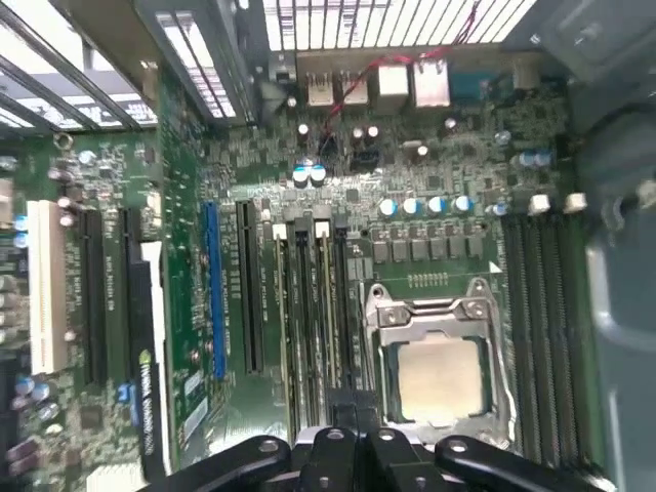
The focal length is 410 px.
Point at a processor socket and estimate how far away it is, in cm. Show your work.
Pixel: (436, 363)
Edges: (369, 370), (503, 362)
Span in the image = sqrt((503 - 369)^2 + (370 - 362)^2) = 134 px
True span ≈ 7.3 cm
Distance from the camera = focal length * true span / span in the image = 410 * 7.3 / 134 = 22.3 cm
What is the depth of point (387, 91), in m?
0.199
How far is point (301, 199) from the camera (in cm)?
22.2
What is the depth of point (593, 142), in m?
0.214
